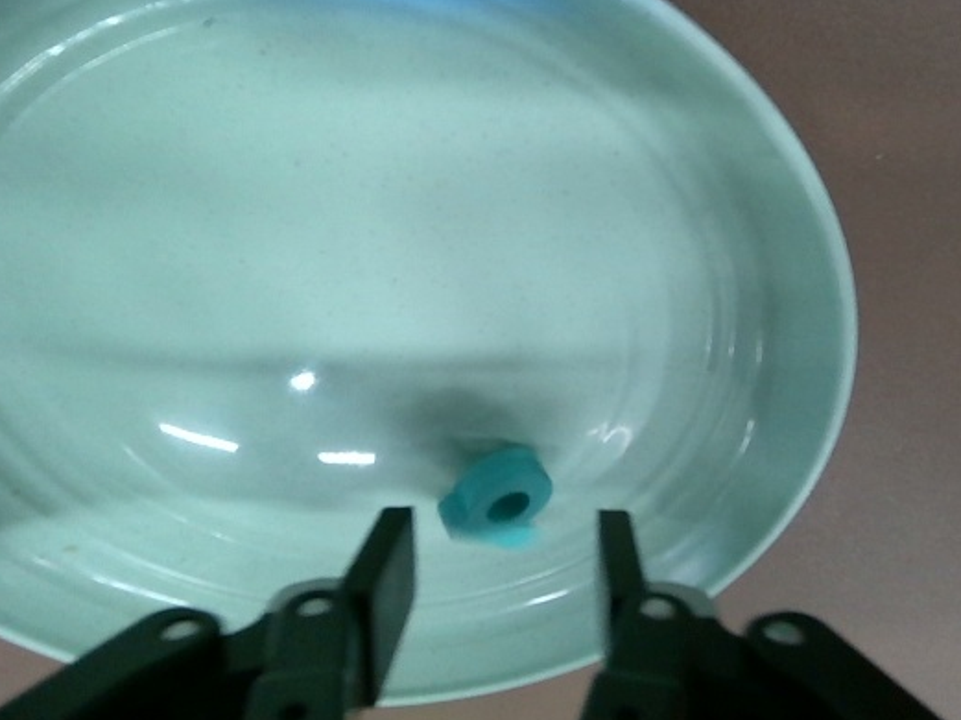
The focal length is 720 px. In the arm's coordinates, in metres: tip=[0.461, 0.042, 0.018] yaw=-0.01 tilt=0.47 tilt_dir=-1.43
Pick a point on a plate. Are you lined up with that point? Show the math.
Plate: at (360, 191)
Spot straight below the gripper: (508, 524)
Offset right in the picture ≈ -0.023 m
Offset up in the picture ≈ 0.084 m
Picture right, in the arm's axes = (cos(yaw), sin(yaw)) = (cos(-0.01), sin(-0.01)) = (1.000, -0.010)
Picture up, in the arm's axes = (-sin(yaw), cos(yaw)) = (0.010, 1.000)
Move = offset right × picture right + offset up × picture up = -0.023 × (1.000, -0.010) + 0.084 × (0.010, 1.000) = (-0.022, 0.084) m
Goal = tip + move = (0.461, 0.042) + (-0.022, 0.084) = (0.439, 0.126) m
Length of the move = √((-0.022)² + 0.084²) = 0.087 m
Lined up (within 0.02 m)? 0.087 ≥ 0.02, so no
